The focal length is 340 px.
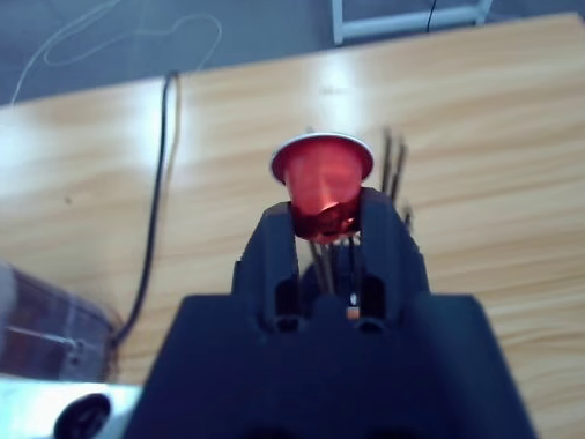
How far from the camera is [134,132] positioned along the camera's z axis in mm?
462

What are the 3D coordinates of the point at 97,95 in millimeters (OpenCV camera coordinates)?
(-273, -175, 509)

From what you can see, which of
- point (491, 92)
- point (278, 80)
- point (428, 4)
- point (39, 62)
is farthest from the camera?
point (39, 62)

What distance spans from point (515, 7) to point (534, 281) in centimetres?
191.7

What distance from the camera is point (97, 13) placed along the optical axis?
2.096m

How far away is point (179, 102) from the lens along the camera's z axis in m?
0.477

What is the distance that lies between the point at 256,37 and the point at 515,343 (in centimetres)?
187.9

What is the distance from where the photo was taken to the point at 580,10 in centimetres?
151.0

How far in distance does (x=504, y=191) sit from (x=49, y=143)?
56.1cm

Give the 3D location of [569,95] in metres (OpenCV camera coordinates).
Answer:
(0.341, -0.154, 0.388)

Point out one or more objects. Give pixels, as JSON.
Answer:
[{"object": "red capsule", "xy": [320, 179]}]

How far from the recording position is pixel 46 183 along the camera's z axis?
44.4 centimetres

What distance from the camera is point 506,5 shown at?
5.246 ft

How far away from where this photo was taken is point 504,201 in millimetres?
338

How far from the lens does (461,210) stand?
341mm

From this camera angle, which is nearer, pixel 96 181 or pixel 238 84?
pixel 96 181

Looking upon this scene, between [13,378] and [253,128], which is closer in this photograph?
[13,378]

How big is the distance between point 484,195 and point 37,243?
0.487 meters
